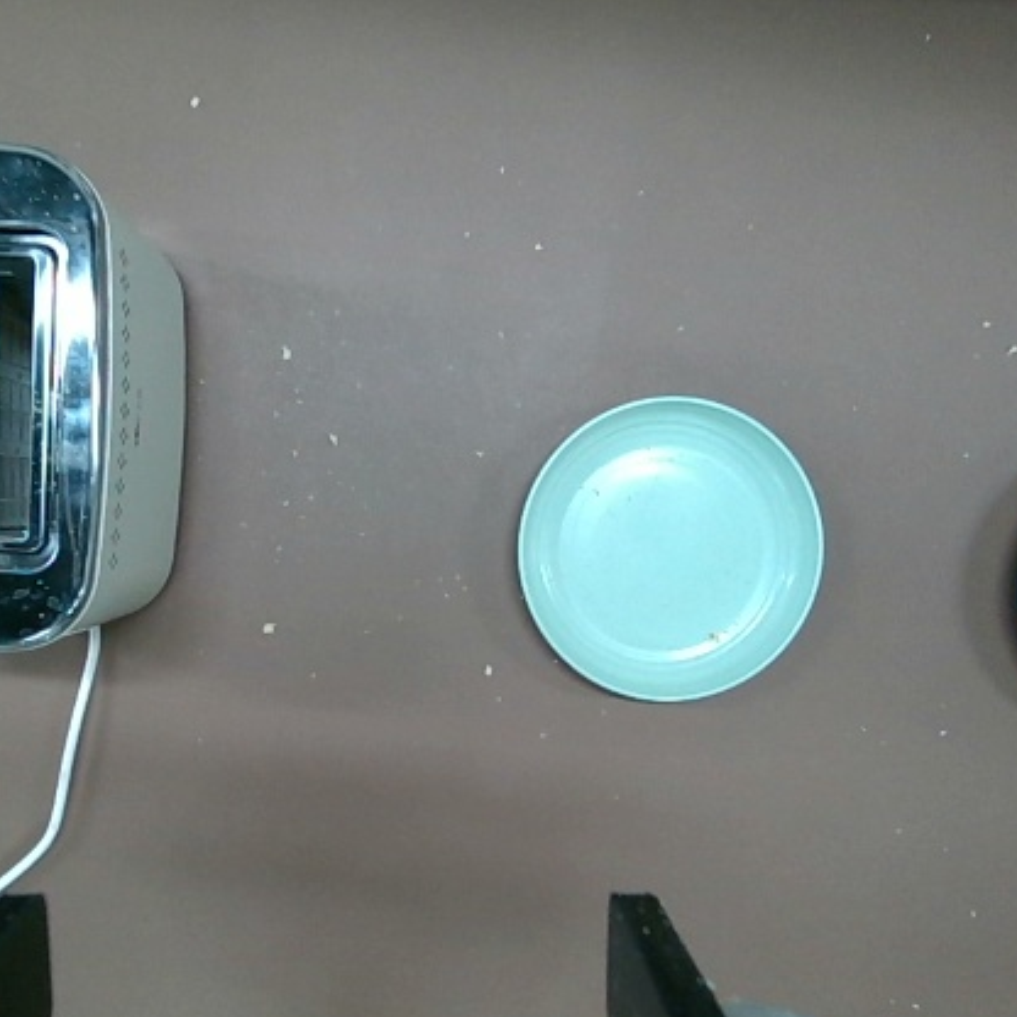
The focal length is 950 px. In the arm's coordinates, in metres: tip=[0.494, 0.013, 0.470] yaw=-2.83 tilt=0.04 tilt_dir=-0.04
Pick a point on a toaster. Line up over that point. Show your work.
Toaster: pixel (55, 311)
Spot straight below the gripper: (402, 594)
Error right in the image ≈ -0.159 m
Error up in the image ≈ 0.161 m
Image right, in the arm's axes = (cos(yaw), sin(yaw)) = (cos(-2.83), sin(-2.83)) = (-0.952, -0.307)
Image up, in the arm's axes = (-sin(yaw), cos(yaw)) = (0.307, -0.952)
Move = error right × image right + error up × image up = -0.159 × (-0.952, -0.307) + 0.161 × (0.307, -0.952) = (0.201, -0.104) m
New position = tip + move = (0.494, 0.013) + (0.201, -0.104) = (0.695, -0.091) m
Length of the move = √(0.201² + (-0.104)²) = 0.226 m
Lined up already (within 0.02 m)? 0.226 ≥ 0.02, so no
